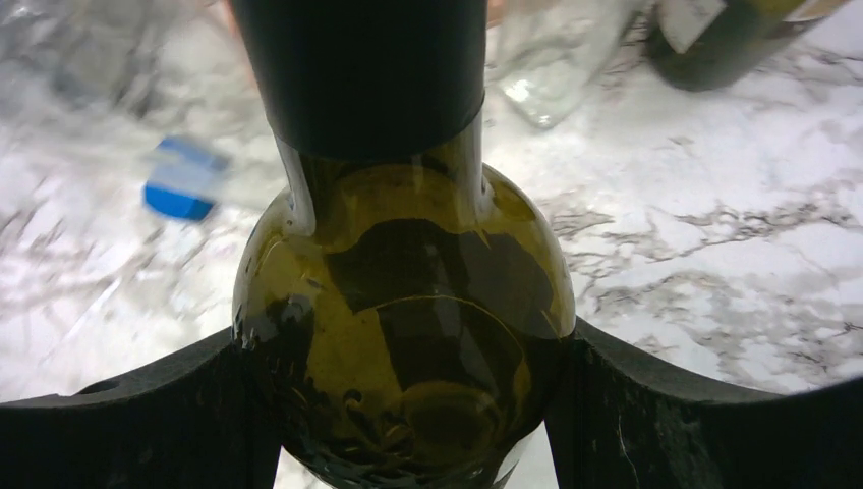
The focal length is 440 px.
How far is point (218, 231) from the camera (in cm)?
30.7
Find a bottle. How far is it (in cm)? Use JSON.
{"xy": [405, 308], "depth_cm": 7.7}
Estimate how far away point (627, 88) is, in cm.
28.6
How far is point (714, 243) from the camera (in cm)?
27.4
